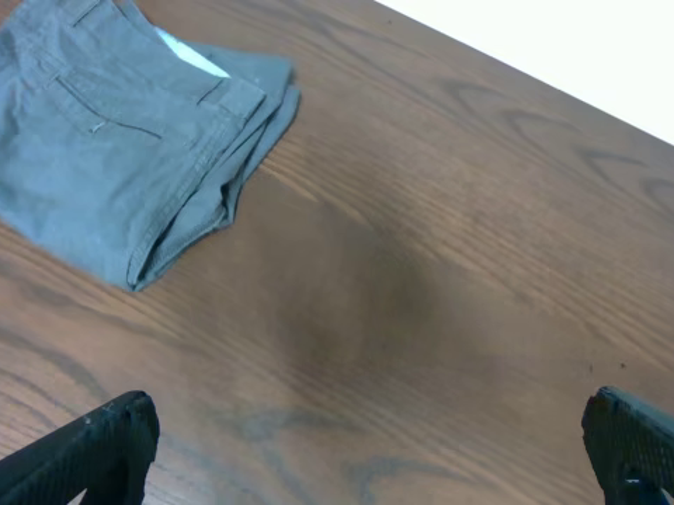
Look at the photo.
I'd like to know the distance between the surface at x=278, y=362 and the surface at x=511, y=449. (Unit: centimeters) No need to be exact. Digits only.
22
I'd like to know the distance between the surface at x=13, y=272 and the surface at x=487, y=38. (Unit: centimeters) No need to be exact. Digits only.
60
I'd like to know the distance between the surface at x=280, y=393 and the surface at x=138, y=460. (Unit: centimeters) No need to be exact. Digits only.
30
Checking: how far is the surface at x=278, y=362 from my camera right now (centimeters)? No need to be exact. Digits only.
39
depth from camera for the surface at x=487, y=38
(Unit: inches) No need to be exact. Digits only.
24
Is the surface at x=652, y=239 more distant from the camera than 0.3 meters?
yes
